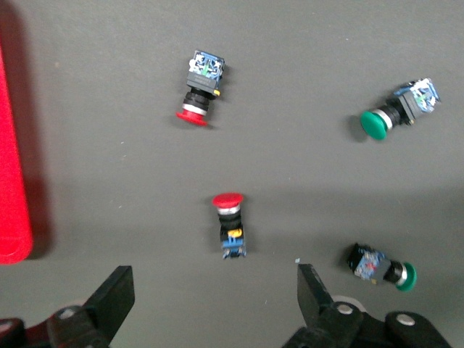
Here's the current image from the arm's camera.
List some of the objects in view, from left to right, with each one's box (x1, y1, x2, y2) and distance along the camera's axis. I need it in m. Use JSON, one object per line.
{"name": "red plastic object", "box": [0, 46, 33, 264], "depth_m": 0.383}
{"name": "red plastic object", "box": [176, 109, 207, 126], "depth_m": 0.318}
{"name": "red plastic object", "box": [212, 192, 244, 209], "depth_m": 0.347}
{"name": "green push button switch", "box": [360, 111, 388, 140], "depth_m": 0.325}
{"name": "green push button switch", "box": [397, 262, 417, 292], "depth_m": 0.367}

